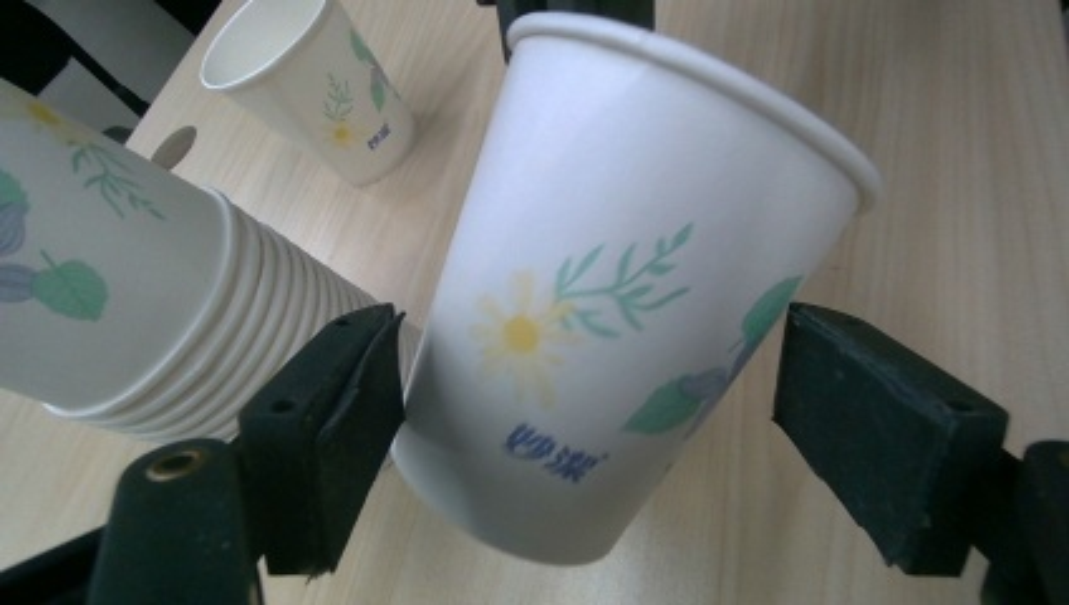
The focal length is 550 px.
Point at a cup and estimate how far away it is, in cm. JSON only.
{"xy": [631, 253], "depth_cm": 7.1}
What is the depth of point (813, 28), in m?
0.220
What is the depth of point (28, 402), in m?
0.334
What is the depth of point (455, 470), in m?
0.089
